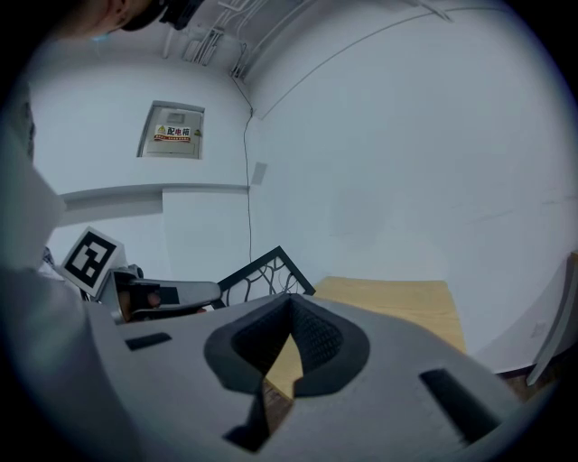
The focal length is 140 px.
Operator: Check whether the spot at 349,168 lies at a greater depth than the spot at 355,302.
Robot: yes
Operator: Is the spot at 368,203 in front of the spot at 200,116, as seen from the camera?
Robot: yes
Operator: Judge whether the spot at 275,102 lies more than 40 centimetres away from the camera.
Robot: yes
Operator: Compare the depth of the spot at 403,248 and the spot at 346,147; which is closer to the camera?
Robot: the spot at 403,248
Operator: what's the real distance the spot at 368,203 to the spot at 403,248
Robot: 26.2 centimetres
